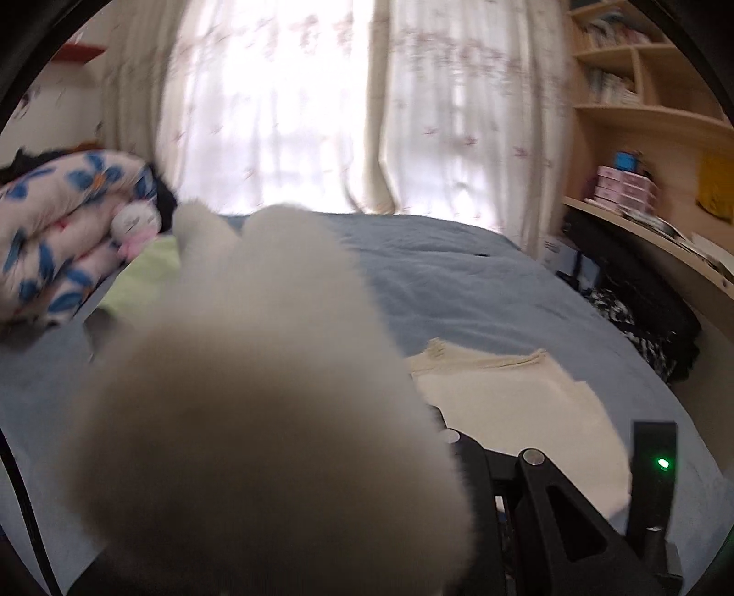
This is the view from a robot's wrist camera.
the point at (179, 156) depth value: 920 mm
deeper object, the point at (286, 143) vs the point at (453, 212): the point at (453, 212)
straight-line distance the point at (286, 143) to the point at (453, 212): 796 mm
